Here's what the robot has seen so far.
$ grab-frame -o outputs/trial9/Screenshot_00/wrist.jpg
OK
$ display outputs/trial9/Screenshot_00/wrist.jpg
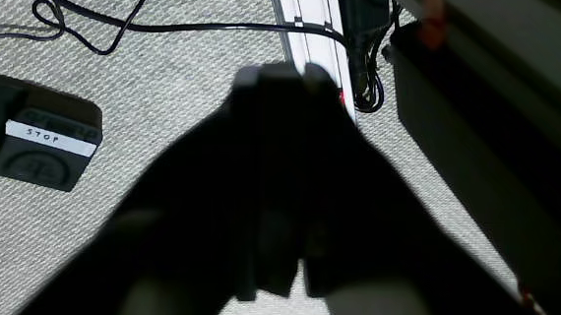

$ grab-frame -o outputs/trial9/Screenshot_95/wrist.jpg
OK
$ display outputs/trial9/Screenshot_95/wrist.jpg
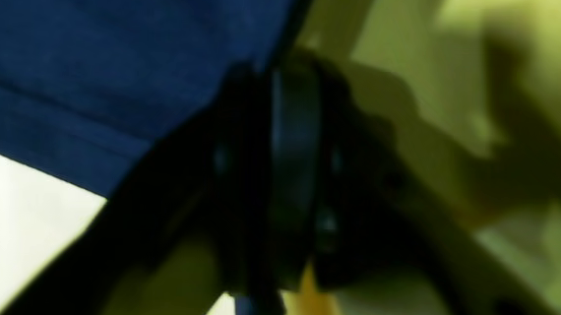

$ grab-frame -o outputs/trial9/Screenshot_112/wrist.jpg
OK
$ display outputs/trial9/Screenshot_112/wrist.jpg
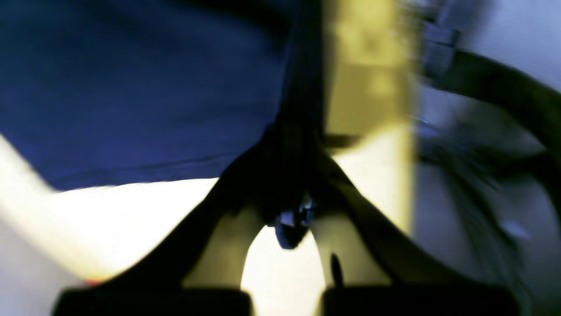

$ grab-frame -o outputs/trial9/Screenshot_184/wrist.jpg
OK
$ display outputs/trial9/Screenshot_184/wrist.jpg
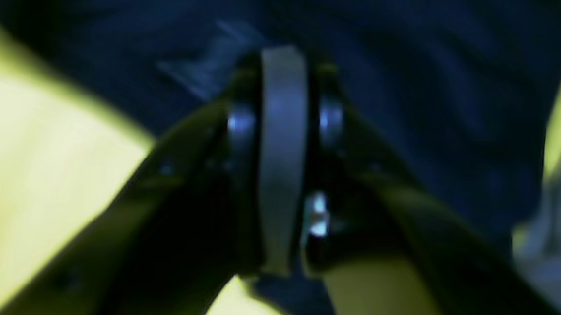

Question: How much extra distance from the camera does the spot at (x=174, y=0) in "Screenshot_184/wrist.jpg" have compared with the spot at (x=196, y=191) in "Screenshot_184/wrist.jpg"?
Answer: 13.4 cm

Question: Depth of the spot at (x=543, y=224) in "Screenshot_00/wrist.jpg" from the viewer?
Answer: 13.7 cm

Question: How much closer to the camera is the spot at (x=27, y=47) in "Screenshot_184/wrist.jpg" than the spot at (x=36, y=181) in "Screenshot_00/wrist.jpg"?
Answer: 37.9 cm

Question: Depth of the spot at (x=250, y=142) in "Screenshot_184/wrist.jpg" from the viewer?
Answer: 9.7 cm

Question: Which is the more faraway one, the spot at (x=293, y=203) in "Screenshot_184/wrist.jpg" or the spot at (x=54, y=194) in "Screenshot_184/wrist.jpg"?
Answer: the spot at (x=54, y=194) in "Screenshot_184/wrist.jpg"

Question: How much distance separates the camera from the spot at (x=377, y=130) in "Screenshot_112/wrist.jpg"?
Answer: 17.9 cm

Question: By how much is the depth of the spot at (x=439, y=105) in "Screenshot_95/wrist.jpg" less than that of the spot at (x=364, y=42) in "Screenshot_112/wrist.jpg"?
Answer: 3.1 cm

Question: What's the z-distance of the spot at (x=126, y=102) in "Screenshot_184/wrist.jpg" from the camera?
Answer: 20.5 cm

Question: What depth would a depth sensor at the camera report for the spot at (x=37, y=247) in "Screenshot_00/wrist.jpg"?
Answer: 68.7 cm

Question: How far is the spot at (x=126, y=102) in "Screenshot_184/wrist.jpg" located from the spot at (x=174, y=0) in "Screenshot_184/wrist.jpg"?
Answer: 5.0 cm

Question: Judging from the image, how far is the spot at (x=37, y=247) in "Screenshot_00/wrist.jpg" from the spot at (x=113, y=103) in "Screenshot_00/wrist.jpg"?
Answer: 23.6 cm

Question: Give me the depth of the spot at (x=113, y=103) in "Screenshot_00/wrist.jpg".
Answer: 58.9 cm

